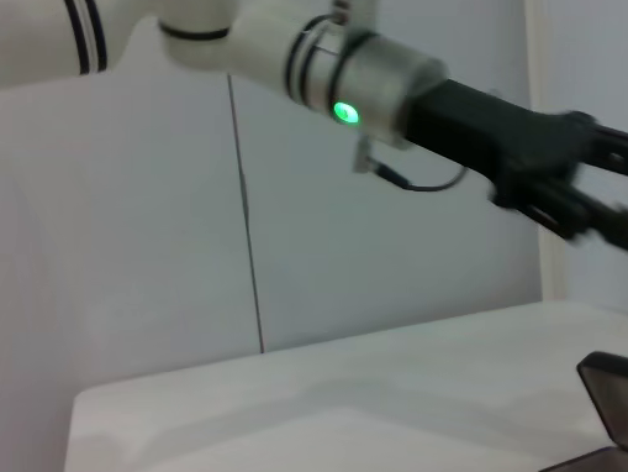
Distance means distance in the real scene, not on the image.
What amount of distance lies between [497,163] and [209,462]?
0.325 m

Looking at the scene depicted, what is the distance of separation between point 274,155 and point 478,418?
378 millimetres

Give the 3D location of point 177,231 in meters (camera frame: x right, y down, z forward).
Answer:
(-0.150, -0.005, 0.827)

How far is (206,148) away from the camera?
2.703ft

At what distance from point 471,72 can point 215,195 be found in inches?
13.86

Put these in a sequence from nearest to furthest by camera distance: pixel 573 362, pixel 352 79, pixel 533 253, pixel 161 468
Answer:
pixel 352 79 < pixel 161 468 < pixel 573 362 < pixel 533 253

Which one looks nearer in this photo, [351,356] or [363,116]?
[363,116]

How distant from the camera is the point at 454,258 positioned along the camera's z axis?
94.7 cm

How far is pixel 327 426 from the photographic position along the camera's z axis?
24.92 inches

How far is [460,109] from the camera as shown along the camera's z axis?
1.508 feet

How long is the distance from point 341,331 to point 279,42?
0.481 m

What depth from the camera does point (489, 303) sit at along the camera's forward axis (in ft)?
3.197

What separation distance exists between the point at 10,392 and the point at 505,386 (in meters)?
0.503

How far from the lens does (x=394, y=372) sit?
0.757m

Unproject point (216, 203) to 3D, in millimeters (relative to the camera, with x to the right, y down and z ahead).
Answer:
(-109, -37, 836)

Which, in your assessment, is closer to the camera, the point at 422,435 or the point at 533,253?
the point at 422,435

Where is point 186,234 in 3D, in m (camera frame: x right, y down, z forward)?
(-0.140, -0.002, 0.830)

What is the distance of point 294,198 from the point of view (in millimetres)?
863

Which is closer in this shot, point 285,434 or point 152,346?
point 285,434

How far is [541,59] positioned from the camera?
930 millimetres

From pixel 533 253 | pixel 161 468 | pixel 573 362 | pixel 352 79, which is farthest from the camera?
pixel 533 253

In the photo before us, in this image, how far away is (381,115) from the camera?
0.474 metres

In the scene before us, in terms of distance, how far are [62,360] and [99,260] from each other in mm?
112
